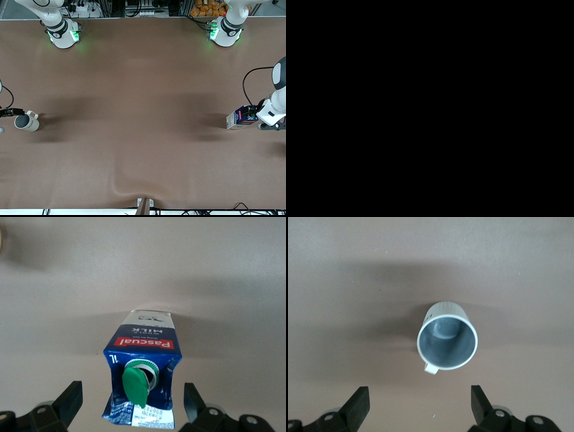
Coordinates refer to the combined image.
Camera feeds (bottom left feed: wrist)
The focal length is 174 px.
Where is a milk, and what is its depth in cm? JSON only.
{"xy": [142, 372], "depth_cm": 13.9}
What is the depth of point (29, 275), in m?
0.33
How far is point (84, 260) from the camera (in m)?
0.31
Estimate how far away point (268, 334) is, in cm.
32.7
